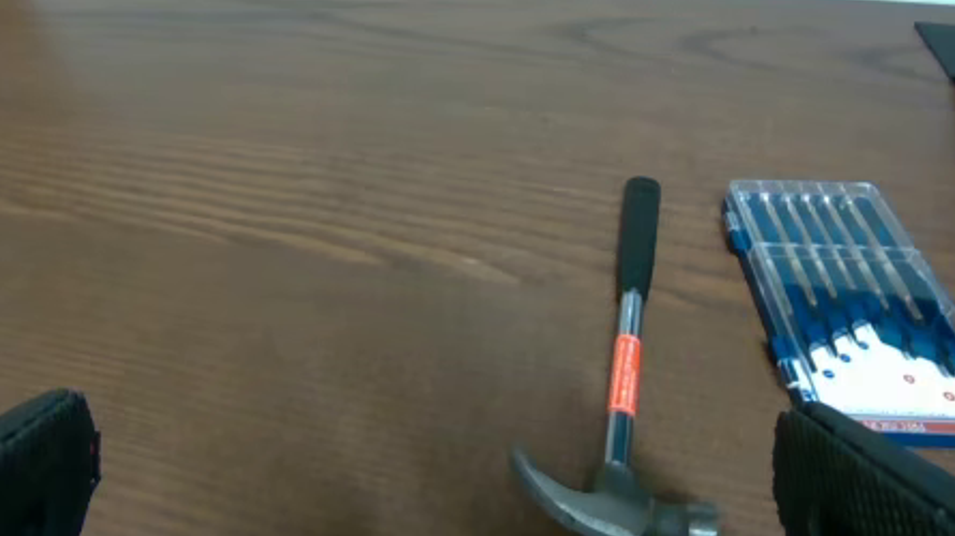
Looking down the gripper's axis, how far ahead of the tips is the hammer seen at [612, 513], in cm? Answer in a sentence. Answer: The approach-axis offset between the TCP and the hammer seen at [612, 513] is 7.6 centimetres.
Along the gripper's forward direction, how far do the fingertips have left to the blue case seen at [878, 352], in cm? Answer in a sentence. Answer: Along the gripper's pointing direction, the blue case seen at [878, 352] lies ahead of the fingertips by 14.1 centimetres.
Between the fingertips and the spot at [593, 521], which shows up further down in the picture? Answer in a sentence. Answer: In the picture, the spot at [593, 521] appears further down.
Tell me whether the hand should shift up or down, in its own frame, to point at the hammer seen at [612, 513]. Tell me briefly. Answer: Shift down.
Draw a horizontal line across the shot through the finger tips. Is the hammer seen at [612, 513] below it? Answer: Yes.
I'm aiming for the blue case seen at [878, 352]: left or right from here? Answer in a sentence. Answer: The blue case seen at [878, 352] is positioned to the gripper's right.
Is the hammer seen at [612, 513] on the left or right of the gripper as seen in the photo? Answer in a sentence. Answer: From the hand's current position, the hammer seen at [612, 513] is to the right.
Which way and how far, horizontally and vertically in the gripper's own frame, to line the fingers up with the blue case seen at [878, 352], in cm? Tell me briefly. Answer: Move the gripper 17.0 centimetres right and 10.1 centimetres down.
